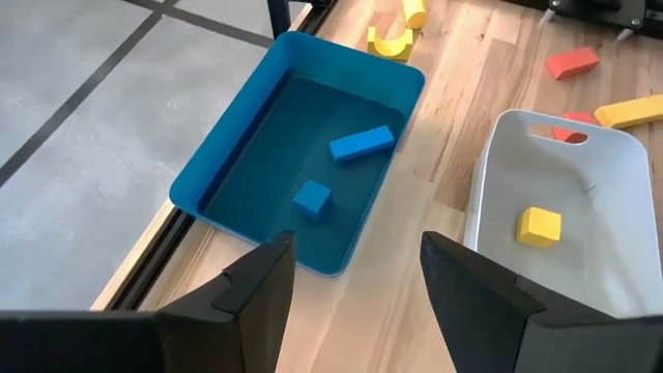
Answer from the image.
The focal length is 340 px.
Prompt: If I pad the canvas so the yellow cube at x=540, y=222 ends up centred, which side needs no padding, left or right?
Response: left

Prompt: Which side of the yellow cube at x=540, y=222 do I nudge, right or left, so it ends up farther from the middle of the image?
Response: left

